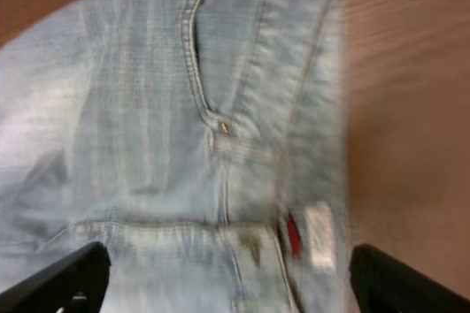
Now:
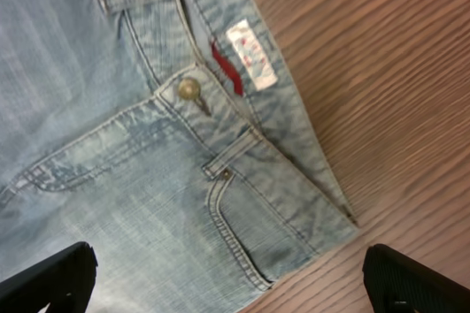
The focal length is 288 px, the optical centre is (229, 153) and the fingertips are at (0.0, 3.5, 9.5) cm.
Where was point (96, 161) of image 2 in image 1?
[145, 246]
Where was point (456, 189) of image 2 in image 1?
out of view
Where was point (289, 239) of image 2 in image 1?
out of view
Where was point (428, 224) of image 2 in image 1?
out of view
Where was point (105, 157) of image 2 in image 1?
[155, 249]
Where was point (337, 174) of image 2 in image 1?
out of view
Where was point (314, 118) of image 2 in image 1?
out of view
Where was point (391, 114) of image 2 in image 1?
out of view
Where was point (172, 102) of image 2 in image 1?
[231, 243]
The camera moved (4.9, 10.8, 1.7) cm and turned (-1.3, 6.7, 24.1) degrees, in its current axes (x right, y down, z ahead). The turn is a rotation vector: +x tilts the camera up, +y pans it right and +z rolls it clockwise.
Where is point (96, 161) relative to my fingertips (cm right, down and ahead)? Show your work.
Same point in image 1: (145, 246)
Lens distortion: small
With the camera's turn undone = (145, 246) rotated by (1.3, -6.7, -24.1) degrees = (155, 276)
Parallax in y = 276 − 161 = 115 px
Pixels from centre = 276 − 153 = 123 px
Depth = (focal length × move down − pixels from centre × move ahead) / parallax = (288 × 10.8 − 123 × 1.7) / 115 = (3110.4 − 209.1) / 115 = 2901.3 / 115 = 25.2 cm
Right of the camera = (x − centre x) × depth / focal length = (96 − 229) × 25.2 / 288 = -11.6 cm
Down from the camera = (y − centre y) × depth / focal length = (161 − 153) × 25.2 / 288 = 0.7 cm
From the fingertips = (right, down, depth) − fingertips = (-11.6, 0.7, 25.2) − (0.0, 3.5, 9.5) = (-11.6, -2.8, 15.7) cm
Is that point where the fingertips would close? no
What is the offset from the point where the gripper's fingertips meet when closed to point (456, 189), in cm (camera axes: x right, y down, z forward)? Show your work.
Same point in image 1: out of view, so can't triangulate
Estimated depth ≈ 23.4 cm
Right of the camera ≈ 18.7 cm
Down from the camera ≈ 3.0 cm
From the fingertips = (right, down, depth) − fingertips = (18.7, 3.0, 23.4) − (0.0, 3.5, 9.5) = (18.7, -0.5, 13.9) cm
Is that point where the fingertips would close? no
